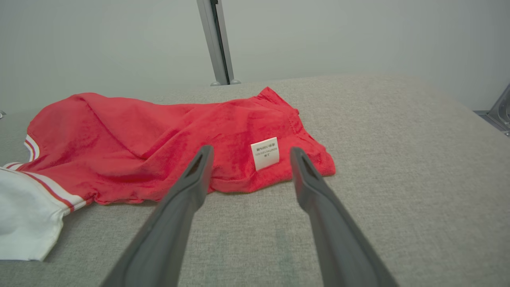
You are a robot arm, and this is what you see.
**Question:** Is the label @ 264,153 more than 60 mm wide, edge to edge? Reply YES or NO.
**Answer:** NO

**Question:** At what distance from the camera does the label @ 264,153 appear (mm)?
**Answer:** 183 mm

